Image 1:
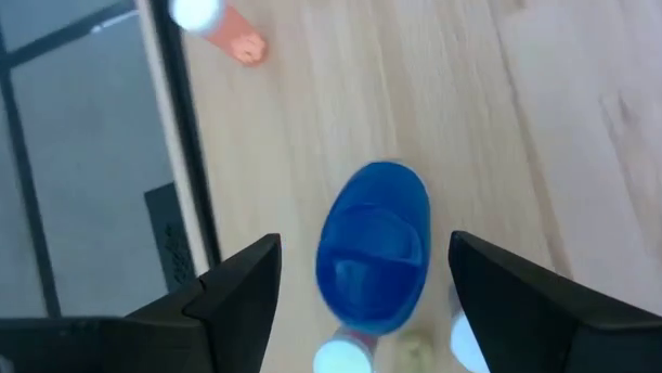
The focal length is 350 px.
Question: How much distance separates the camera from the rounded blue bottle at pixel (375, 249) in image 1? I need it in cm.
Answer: 12.0

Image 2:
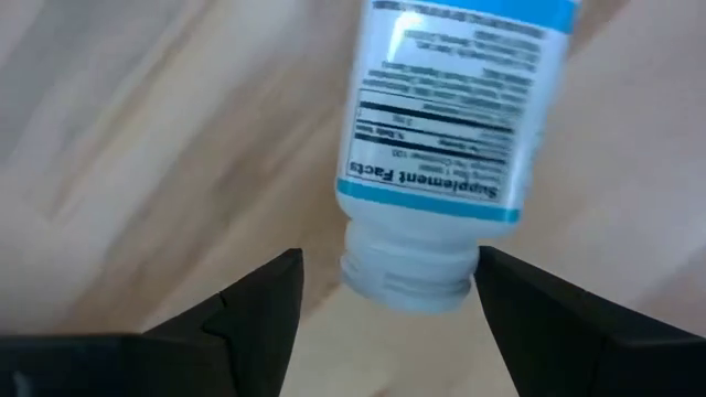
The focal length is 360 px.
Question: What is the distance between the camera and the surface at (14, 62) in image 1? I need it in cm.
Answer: 151.1

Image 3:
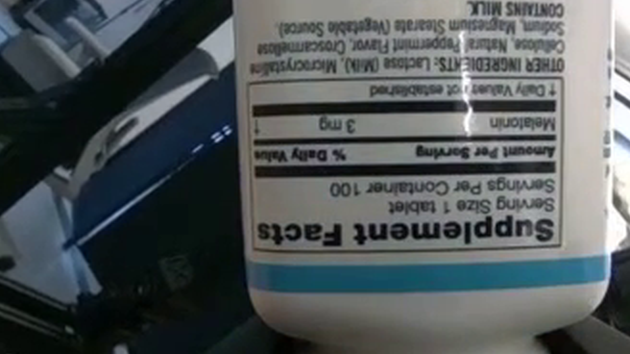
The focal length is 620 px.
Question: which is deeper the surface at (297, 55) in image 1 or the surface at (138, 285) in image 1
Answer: surface at (138, 285) in image 1

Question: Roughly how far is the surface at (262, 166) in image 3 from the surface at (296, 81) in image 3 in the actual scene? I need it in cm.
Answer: 1.1

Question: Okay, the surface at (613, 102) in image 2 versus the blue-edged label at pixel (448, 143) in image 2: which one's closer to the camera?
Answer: blue-edged label at pixel (448, 143) in image 2

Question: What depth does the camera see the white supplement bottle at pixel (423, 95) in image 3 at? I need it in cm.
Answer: 7.3

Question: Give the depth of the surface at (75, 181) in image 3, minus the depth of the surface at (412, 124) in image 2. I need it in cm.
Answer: 207.7

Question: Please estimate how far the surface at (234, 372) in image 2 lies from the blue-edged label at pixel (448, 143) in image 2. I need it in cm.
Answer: 6.4

